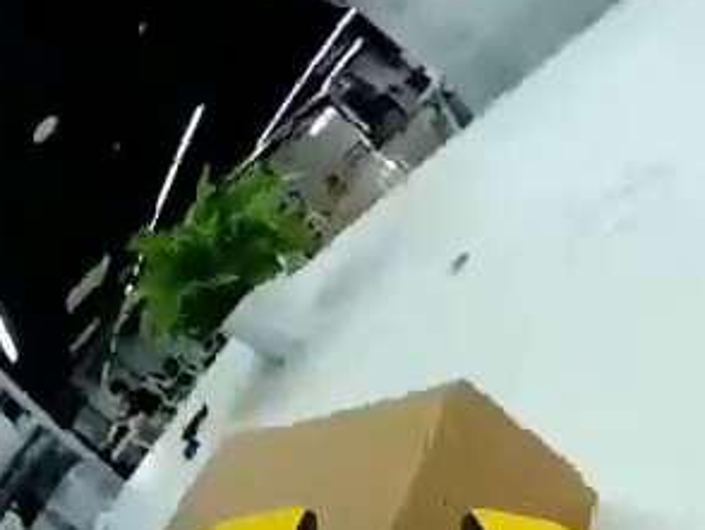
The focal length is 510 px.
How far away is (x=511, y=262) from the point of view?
0.405m

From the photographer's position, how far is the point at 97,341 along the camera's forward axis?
4981mm

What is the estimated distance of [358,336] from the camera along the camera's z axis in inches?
24.87

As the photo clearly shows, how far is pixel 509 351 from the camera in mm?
320

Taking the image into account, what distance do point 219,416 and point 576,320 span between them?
98.1cm

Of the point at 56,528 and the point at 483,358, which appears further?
the point at 56,528

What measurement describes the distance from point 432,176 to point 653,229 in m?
0.674

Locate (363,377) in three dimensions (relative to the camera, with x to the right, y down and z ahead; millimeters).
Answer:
(11, 117, 515)

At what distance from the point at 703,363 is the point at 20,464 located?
2.584 m

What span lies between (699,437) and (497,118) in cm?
74.6

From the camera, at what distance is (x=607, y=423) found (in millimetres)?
205

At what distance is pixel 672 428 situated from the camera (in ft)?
0.559

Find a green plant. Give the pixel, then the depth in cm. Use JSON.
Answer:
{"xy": [207, 248], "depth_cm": 80.5}

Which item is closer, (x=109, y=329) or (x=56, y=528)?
(x=56, y=528)

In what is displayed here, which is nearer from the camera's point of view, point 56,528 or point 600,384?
point 600,384

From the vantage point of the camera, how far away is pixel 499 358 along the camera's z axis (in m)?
0.326

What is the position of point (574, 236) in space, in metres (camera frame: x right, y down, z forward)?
(0.163, -0.022, 0.345)

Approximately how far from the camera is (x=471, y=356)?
36.1 centimetres
